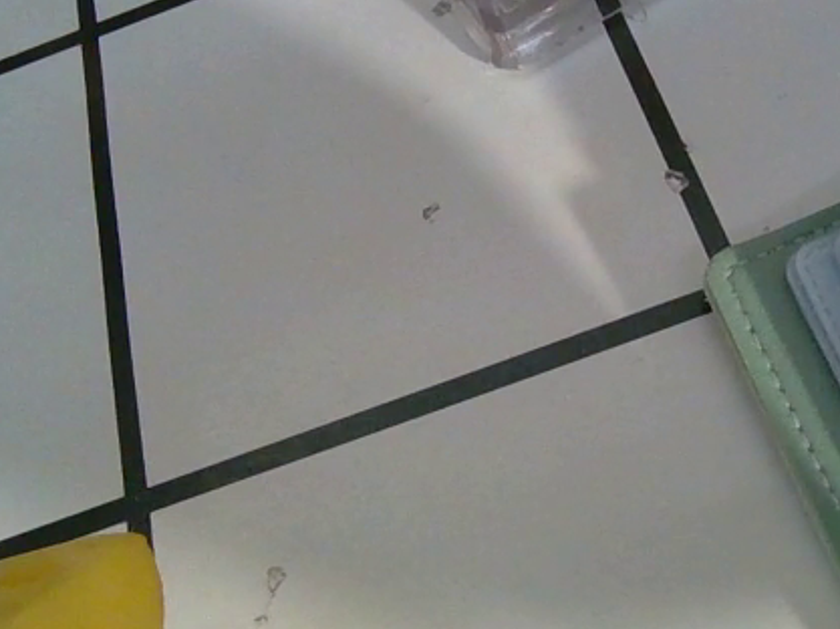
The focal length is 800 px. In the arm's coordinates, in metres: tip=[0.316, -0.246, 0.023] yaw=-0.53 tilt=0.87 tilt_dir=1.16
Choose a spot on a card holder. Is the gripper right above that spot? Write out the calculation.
Card holder: at (814, 384)
Where the gripper would land: (566, 583)
Gap right in the picture ≈ 0.035 m
Gap up in the picture ≈ 0.025 m
Picture right, in the arm's axes = (cos(yaw), sin(yaw)) = (cos(-0.53), sin(-0.53)) = (0.863, -0.506)
Picture up, in the arm's axes = (-sin(yaw), cos(yaw)) = (0.506, 0.863)
Move = gap right * picture right + gap up * picture up = 0.035 * (0.863, -0.506) + 0.025 * (0.506, 0.863) = (0.043, 0.004) m
Target = tip + move = (0.316, -0.246) + (0.043, 0.004) = (0.359, -0.242) m
Length of the move = sqrt(0.043^2 + 0.004^2) = 0.043 m
Lined up (within 0.02 m)? 0.043 >= 0.02, so no
